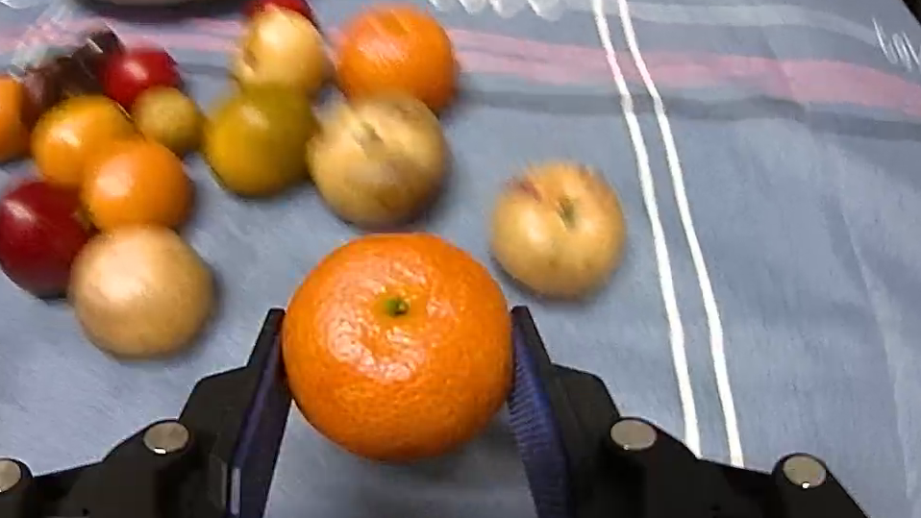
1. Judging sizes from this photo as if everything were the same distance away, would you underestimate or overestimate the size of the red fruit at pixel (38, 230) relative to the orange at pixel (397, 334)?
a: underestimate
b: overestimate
a
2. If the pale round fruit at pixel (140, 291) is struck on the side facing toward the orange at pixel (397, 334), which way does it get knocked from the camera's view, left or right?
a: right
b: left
b
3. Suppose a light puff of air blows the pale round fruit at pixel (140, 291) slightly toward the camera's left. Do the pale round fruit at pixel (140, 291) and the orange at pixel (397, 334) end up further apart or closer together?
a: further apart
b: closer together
a
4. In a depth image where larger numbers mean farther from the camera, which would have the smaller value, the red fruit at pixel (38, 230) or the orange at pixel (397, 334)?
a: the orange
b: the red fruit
a
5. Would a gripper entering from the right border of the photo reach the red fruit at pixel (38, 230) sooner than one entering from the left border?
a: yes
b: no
b
